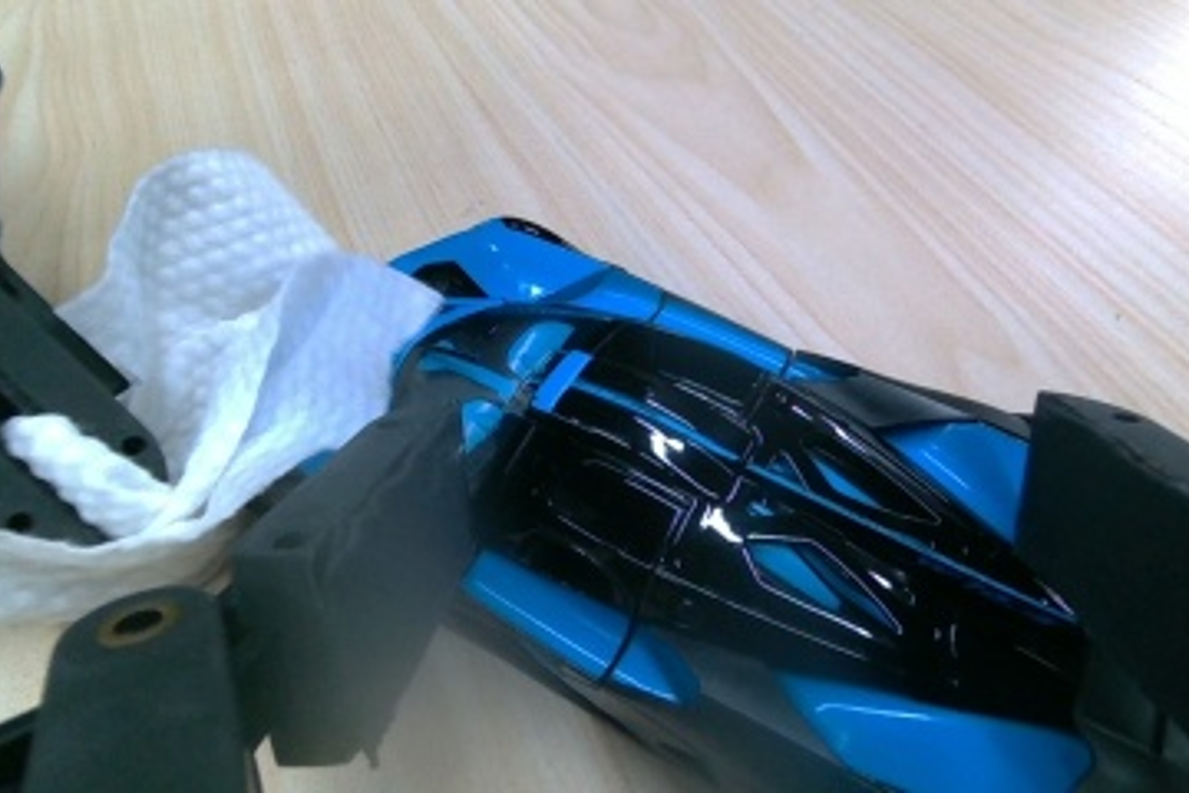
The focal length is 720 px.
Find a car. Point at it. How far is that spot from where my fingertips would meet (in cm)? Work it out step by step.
Where the fingertips would meet: pixel (736, 437), depth ≈ 11.2 cm
Car: pixel (744, 569), depth ≈ 9.2 cm
Forward = object depth − fingertip depth = 9.2 − 11.2 = -2.0 cm
Right of the fingertips ≈ 0.0 cm
Down from the fingertips ≈ 1.6 cm
Straight-line distance = √(forward² + right² + down²) = √((-2.0)² + 0.0² + 1.6²) = 2.6 cm
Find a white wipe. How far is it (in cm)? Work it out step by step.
Location: (249, 322)
Edges: (59, 617), (310, 220)
Apparent size = √((310 − 59)² + (617 − 220)²) = 470 px
Real size ≈ 7.0 cm
Distance from the camera = focal length × real size / apparent size = 720 × 7.0 / 470 = 10.7 cm
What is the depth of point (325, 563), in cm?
6.0
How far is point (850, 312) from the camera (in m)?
0.159
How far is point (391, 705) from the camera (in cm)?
7.1
